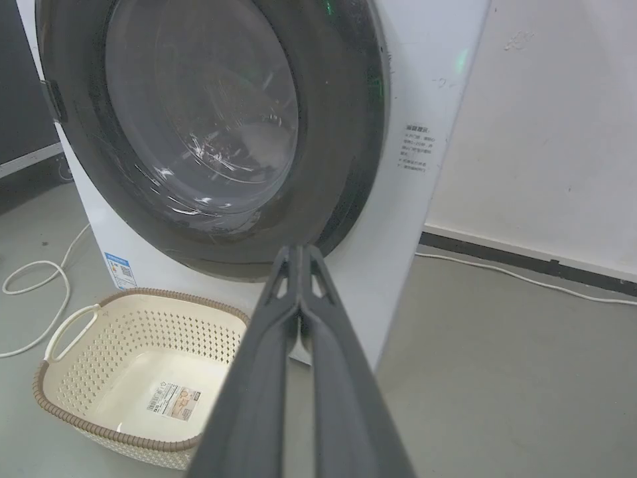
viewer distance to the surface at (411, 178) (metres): 0.36
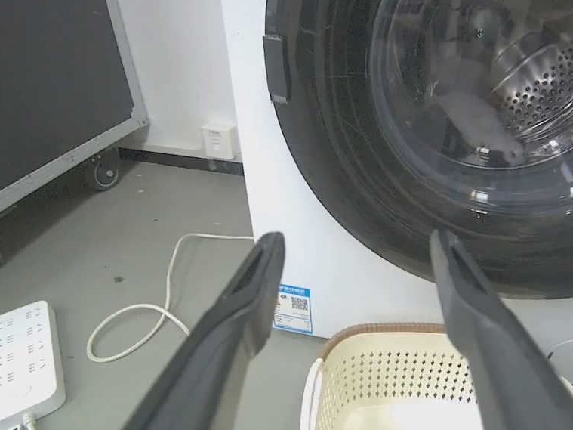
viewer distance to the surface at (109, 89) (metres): 1.09
